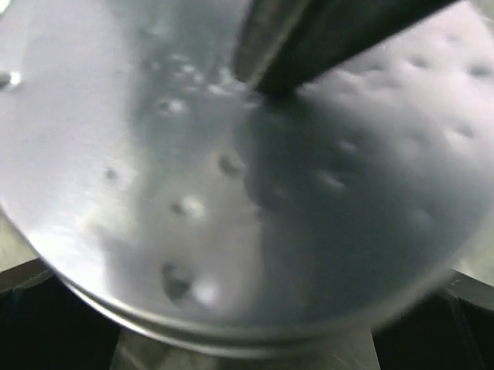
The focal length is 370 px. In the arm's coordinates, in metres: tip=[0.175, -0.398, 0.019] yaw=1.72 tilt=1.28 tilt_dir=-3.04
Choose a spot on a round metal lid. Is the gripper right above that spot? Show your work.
Round metal lid: pixel (198, 203)
Where the gripper would land: (248, 231)
Error right in the picture ≈ -0.019 m
Error up in the picture ≈ -0.021 m (measured in the arm's xy plane; from this camera angle, the point appears above the landing spot)
Picture right, in the arm's axes = (cos(yaw), sin(yaw)) = (cos(1.72), sin(1.72)) = (-0.149, 0.989)
Picture up, in the arm's axes = (-sin(yaw), cos(yaw)) = (-0.989, -0.149)
Move = error right × picture right + error up × picture up = -0.019 × (-0.149, 0.989) + (-0.021) × (-0.989, -0.149) = (0.024, -0.016) m
Target = tip + move = (0.175, -0.398) + (0.024, -0.016) = (0.199, -0.414) m
Distance to move = √(0.024² + (-0.016)²) = 0.029 m
Lined up (within 0.02 m)? 0.029 ≥ 0.02, so no
